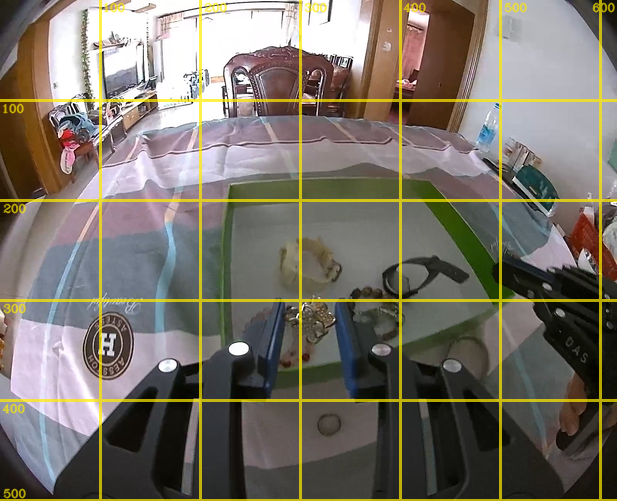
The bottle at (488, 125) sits 26.7 in from the camera.
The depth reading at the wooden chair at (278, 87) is 31.9 in.
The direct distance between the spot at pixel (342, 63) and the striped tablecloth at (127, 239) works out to 114.1 in.
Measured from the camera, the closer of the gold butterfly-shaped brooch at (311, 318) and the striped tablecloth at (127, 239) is the gold butterfly-shaped brooch.
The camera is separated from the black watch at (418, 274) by 10.9 in.
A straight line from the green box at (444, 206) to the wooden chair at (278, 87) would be 33.4 in long.
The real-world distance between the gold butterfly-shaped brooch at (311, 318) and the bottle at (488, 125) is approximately 42.2 in.
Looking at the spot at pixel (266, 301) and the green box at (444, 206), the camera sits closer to the spot at pixel (266, 301).
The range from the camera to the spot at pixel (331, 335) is 8.6 in.
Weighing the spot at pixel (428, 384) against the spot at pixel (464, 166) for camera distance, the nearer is the spot at pixel (428, 384).
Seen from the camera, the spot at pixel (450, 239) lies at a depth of 10.9 in.
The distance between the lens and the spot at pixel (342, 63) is 84.8 in.
